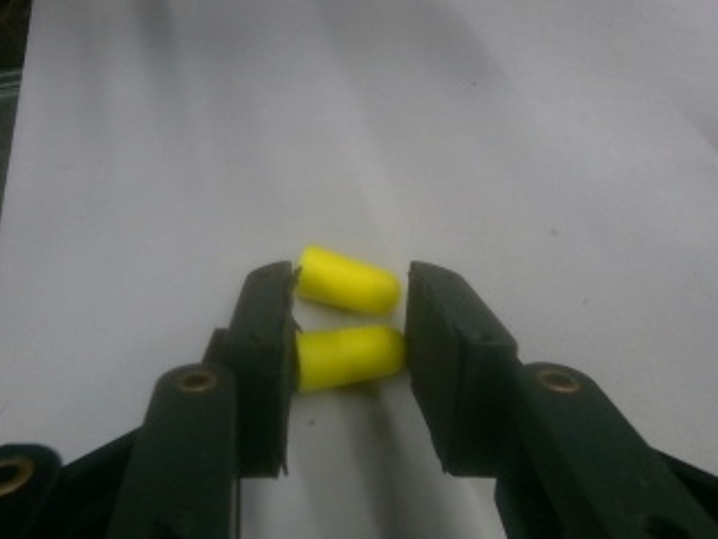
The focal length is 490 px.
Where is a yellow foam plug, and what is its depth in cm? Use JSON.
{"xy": [344, 355], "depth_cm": 10.2}
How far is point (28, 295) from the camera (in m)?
0.121
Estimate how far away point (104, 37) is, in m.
0.174
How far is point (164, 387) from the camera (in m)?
0.065
